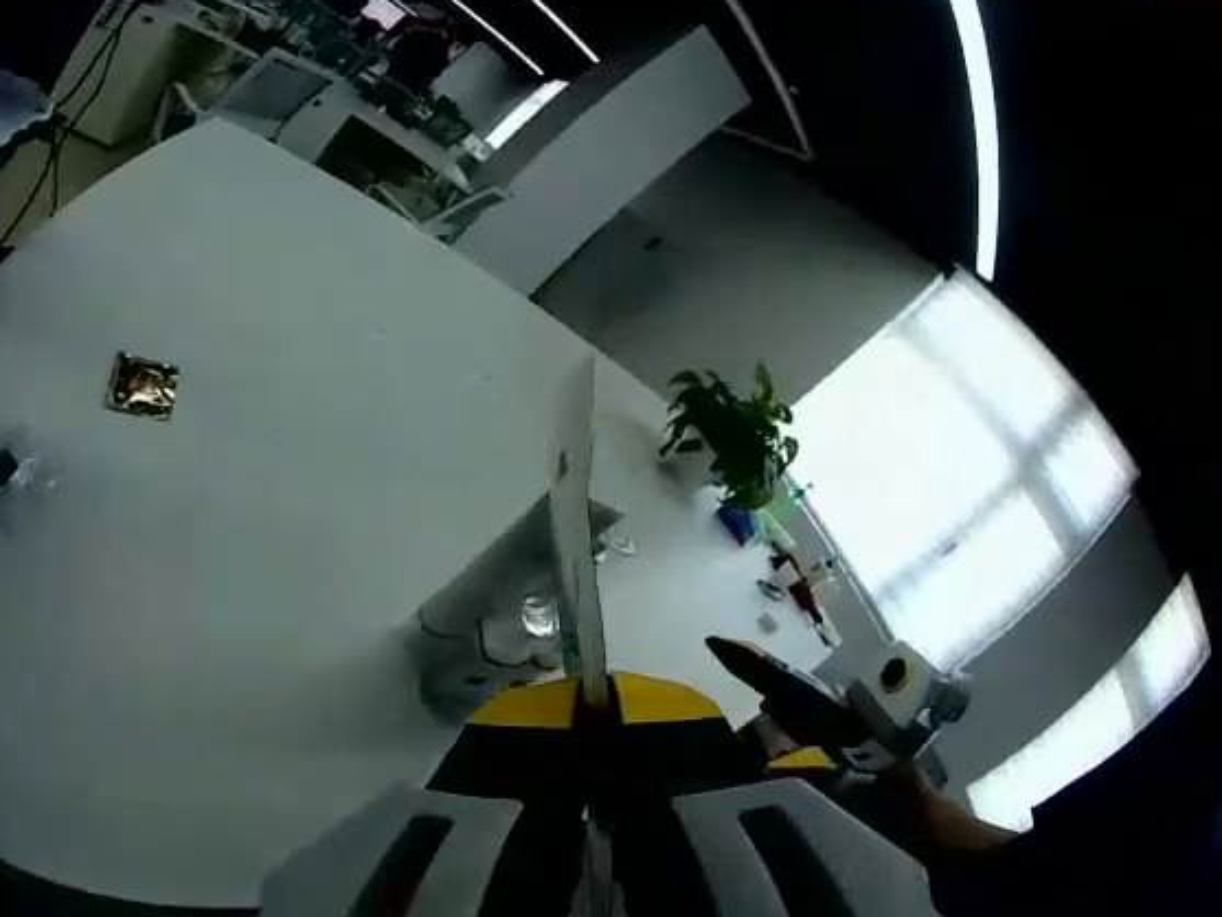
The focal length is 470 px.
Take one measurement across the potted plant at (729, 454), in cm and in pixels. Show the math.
True size ≈ 32.9 cm
Opposite edges: (721, 378), (735, 505)
Size in the image = √((735 - 721)² + (505 - 378)²) = 128 px
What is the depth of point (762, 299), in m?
2.900
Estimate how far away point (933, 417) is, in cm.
205.3
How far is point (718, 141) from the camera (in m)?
3.530
